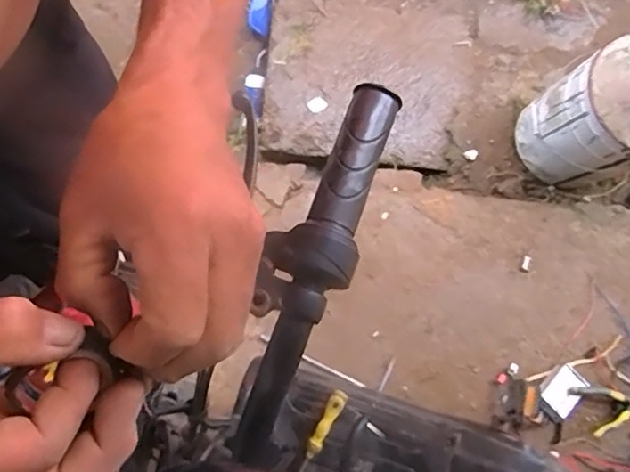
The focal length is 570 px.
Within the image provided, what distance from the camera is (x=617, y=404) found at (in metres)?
1.394

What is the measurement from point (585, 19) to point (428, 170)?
70.7 centimetres

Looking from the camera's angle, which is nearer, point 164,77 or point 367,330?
point 164,77

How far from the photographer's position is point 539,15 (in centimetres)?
180.0

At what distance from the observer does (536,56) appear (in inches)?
70.09

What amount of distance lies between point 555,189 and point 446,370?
2.166 feet

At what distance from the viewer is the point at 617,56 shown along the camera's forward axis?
1.317 m

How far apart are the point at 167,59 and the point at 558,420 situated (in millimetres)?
1309

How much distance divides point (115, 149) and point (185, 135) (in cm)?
3.0

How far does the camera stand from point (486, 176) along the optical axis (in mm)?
1669

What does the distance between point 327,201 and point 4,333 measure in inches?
8.58

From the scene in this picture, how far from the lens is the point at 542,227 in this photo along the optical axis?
1474mm

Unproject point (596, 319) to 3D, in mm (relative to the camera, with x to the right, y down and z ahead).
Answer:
(652, 190, 1446)

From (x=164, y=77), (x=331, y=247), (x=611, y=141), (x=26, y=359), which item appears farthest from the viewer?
(x=611, y=141)

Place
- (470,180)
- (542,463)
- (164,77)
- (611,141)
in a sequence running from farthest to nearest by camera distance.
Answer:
1. (470,180)
2. (611,141)
3. (542,463)
4. (164,77)

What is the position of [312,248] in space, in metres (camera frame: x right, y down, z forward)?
(-0.003, 0.007, 0.358)

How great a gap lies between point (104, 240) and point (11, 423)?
7.8cm

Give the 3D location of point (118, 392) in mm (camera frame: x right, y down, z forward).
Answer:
(-83, 65, 238)

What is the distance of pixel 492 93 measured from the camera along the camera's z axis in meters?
1.757

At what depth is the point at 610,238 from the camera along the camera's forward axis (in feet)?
5.014

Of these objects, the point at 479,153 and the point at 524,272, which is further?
the point at 479,153

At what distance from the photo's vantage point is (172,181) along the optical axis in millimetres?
216

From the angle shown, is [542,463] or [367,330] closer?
[542,463]
